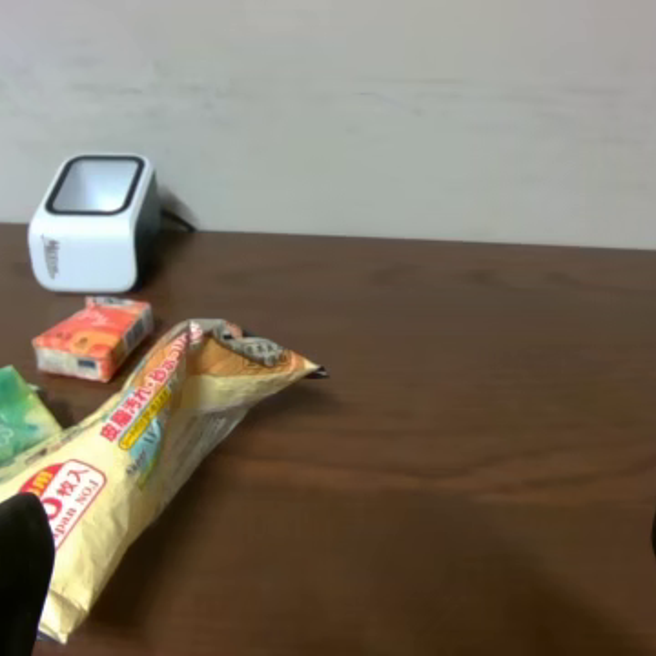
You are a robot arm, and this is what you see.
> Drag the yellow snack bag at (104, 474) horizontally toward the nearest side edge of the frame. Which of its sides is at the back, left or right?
Right.
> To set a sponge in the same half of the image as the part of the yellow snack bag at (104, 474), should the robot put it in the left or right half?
Left.
